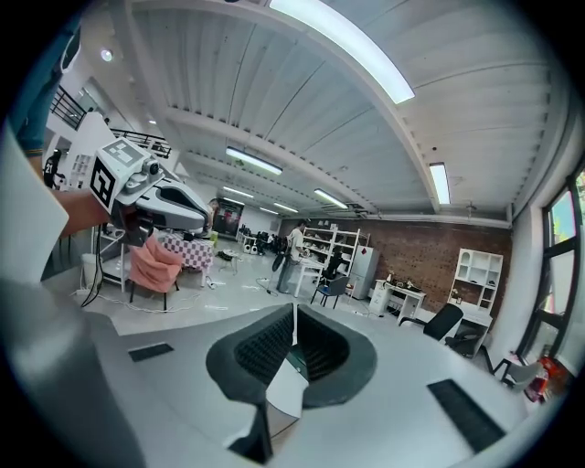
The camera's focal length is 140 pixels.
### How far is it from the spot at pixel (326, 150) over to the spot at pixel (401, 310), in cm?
It's about 397.1 cm.

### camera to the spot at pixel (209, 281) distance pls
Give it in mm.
Maybe 2560 mm.

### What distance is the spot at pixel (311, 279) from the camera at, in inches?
That's 197.2 in.

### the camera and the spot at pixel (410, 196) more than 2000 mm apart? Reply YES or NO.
YES

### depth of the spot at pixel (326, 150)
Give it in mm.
Estimated at 2337 mm.

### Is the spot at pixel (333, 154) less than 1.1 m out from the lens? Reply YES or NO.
NO

